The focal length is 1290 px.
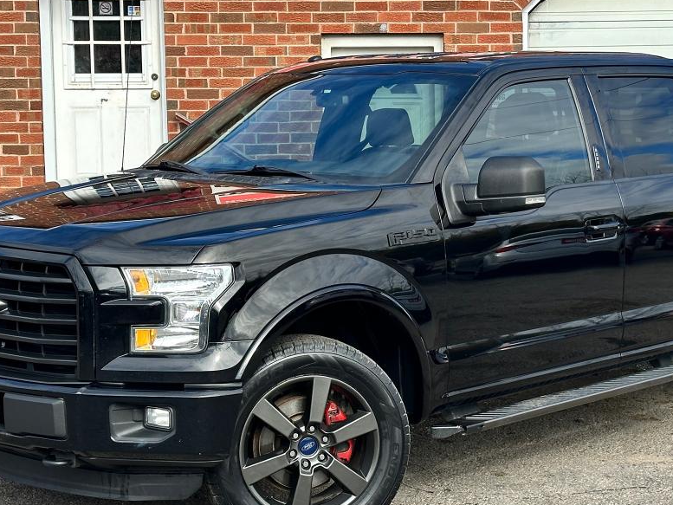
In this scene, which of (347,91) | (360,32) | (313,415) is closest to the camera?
(313,415)

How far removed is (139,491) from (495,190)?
5.74ft

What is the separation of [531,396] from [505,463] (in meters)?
0.37

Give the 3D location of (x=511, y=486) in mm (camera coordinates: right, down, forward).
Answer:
(746, 997, 5488)

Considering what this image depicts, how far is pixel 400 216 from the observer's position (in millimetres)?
4947

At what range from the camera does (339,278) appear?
4.70 m

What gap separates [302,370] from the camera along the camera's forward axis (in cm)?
462

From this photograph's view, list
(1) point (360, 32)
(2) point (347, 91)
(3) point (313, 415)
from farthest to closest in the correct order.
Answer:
(1) point (360, 32)
(2) point (347, 91)
(3) point (313, 415)

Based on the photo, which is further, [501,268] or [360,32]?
[360,32]

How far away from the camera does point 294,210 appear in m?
4.76

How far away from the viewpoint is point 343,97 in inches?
221

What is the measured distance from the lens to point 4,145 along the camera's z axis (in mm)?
11087

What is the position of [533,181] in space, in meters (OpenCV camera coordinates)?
(0.77, -0.28, 4.99)

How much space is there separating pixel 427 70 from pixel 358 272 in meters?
1.23

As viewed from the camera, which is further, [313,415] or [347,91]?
[347,91]

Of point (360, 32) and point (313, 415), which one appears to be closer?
point (313, 415)

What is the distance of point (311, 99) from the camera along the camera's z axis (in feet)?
18.8

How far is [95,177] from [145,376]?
5.44 feet

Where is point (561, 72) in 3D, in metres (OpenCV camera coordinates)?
(1.01, -0.81, 5.74)

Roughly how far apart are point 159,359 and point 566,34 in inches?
304

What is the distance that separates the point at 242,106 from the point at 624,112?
1.77 m

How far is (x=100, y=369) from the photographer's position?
174 inches

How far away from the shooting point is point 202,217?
4596 mm
